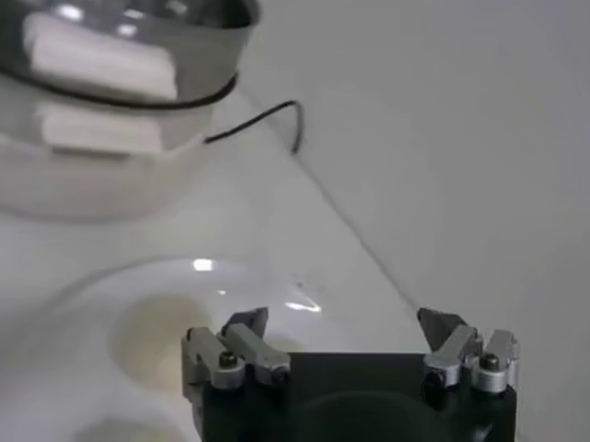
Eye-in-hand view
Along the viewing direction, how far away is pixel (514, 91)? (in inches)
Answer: The depth is 15.7in.
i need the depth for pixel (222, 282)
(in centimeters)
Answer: Maybe 38.7cm.
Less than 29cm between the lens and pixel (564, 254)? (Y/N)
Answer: N
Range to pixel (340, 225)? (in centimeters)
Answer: Maybe 53.0cm.
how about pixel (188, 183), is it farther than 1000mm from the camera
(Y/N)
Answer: N
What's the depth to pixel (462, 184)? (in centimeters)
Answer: 46.4cm from the camera.
